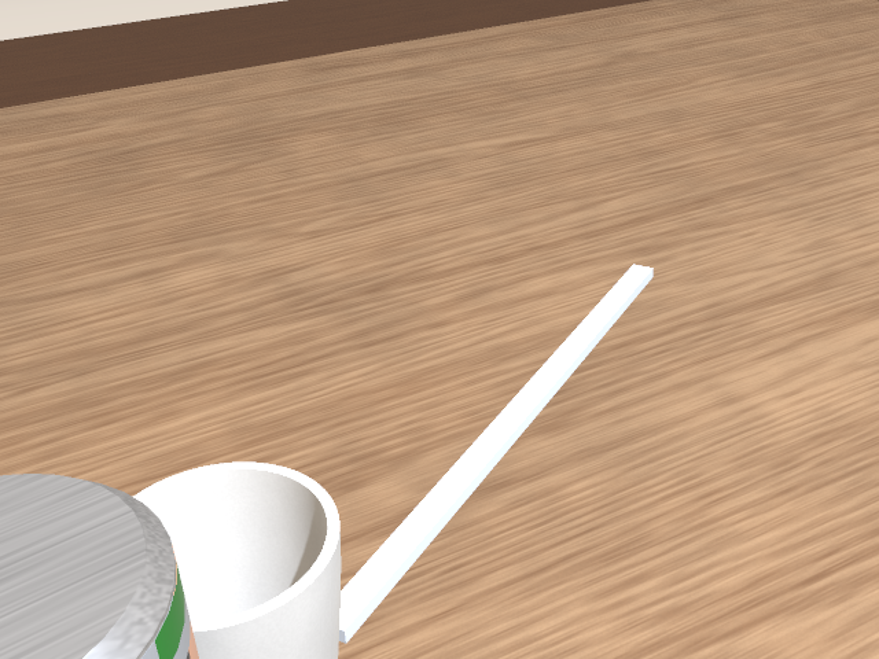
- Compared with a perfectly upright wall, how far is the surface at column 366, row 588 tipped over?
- Approx. 90 degrees
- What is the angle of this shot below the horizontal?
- Approx. 29 degrees
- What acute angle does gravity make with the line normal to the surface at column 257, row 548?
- Approx. 84 degrees
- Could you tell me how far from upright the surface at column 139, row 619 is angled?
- Approx. 45 degrees
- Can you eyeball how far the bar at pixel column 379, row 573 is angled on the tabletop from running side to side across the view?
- Approx. 60 degrees
